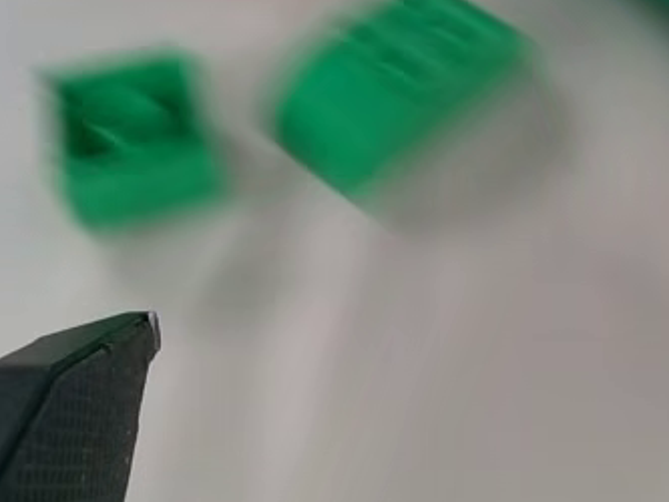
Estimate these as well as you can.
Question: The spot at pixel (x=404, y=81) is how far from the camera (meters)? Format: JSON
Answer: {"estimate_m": 0.175}

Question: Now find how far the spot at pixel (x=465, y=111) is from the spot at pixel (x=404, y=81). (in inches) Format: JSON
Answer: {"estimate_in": 0.7}

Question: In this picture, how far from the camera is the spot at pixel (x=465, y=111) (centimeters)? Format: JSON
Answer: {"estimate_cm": 18.3}

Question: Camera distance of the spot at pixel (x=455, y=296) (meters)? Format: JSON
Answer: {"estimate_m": 0.166}

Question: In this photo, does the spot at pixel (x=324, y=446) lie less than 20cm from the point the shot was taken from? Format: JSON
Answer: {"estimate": true}

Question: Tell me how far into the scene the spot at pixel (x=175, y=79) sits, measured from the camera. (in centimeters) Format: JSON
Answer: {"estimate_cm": 17.8}

